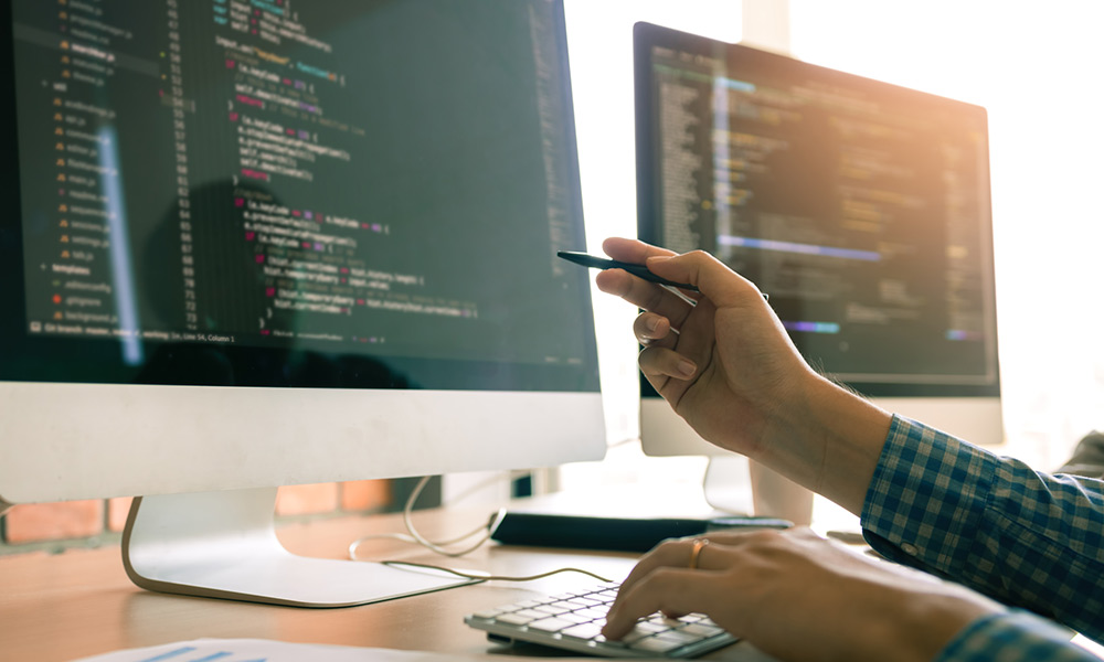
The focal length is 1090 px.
The computer monitor seen at (827, 222) and the monitor stand seen at (248, 554) differ in depth, and the closer of them is the monitor stand.
The pen seen at (625, 266) appears at a camera distance of 78 cm.
Looking through the camera, the shirt cuff seen at (926, 498) is about 78 cm away.
Between the surface at (1087, 130) and the surface at (181, 337), the one that lies farther from the camera is the surface at (1087, 130).
The surface at (534, 315) sits deeper in the scene than the surface at (297, 202), by 14 cm.
